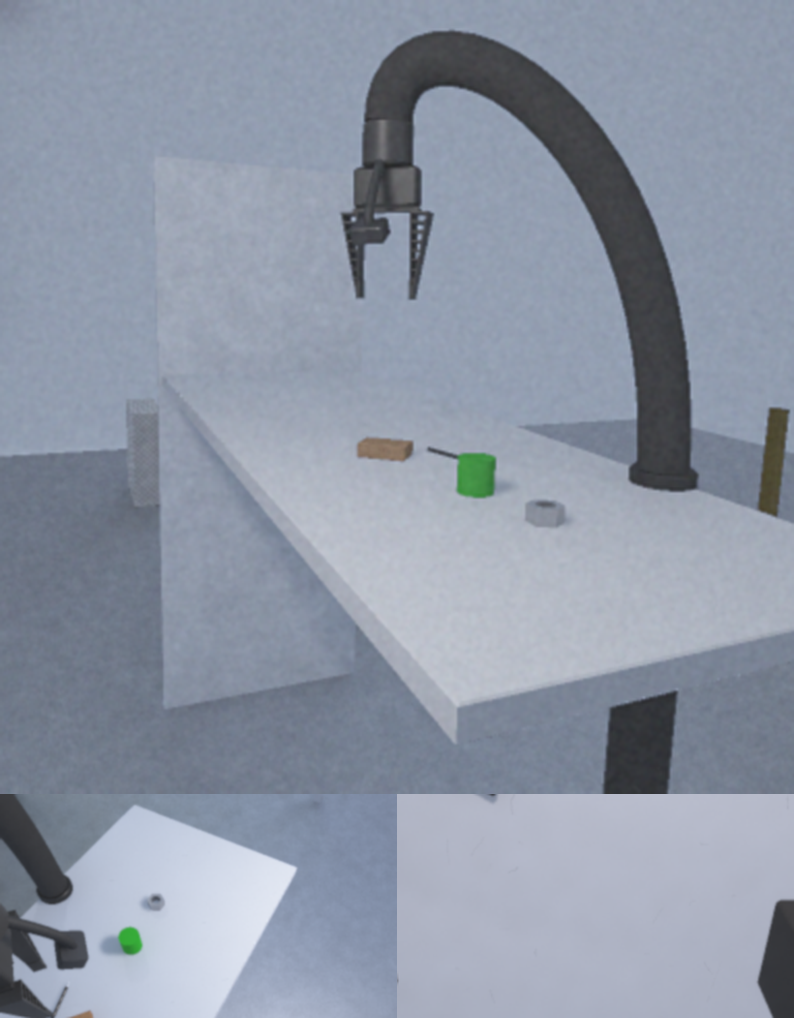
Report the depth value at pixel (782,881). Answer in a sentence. In camera coordinates, pixel (782,881) has a depth of 14.6 in.
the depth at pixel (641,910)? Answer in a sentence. In camera coordinates, pixel (641,910) has a depth of 15.1 in.
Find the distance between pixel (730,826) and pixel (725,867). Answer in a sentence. The distance from pixel (730,826) to pixel (725,867) is 1.3 in.
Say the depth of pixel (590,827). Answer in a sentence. The camera is separated from pixel (590,827) by 13.6 in.
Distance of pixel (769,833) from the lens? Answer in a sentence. Pixel (769,833) is at a depth of 13.8 in.
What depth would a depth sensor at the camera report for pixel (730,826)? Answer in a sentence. Along the camera's viewing axis, pixel (730,826) is 13.6 in out.
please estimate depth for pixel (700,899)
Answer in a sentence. The depth at pixel (700,899) is 14.9 in.
